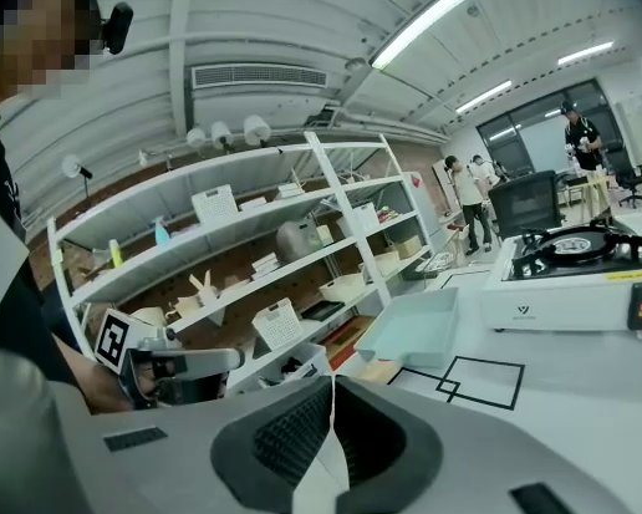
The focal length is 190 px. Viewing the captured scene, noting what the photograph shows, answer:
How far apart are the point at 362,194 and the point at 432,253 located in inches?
40.82

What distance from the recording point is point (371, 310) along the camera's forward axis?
2.07m

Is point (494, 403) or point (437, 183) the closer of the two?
point (494, 403)

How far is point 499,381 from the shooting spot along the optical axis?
0.13 m

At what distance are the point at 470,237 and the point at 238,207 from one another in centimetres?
335.6

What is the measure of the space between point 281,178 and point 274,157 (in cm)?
41.7

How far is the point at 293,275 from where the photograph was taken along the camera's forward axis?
1.85 metres

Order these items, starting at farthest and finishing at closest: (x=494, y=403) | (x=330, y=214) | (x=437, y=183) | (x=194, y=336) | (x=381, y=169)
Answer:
1. (x=437, y=183)
2. (x=381, y=169)
3. (x=330, y=214)
4. (x=194, y=336)
5. (x=494, y=403)

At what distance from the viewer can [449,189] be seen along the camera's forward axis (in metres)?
3.54

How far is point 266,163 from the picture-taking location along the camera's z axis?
143.9 centimetres

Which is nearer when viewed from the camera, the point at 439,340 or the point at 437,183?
the point at 439,340

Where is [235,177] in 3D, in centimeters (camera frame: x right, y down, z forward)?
(-66.7, -63.4, 140.0)

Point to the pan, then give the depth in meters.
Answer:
(416, 332), 0.318 meters

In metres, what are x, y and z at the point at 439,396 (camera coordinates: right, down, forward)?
(0.140, 0.161, 0.159)

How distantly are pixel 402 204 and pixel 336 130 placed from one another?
4.479ft

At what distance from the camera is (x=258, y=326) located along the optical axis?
0.99 m

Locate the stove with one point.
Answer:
[584,288]

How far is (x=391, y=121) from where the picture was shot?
2597 millimetres

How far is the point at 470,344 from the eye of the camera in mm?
208
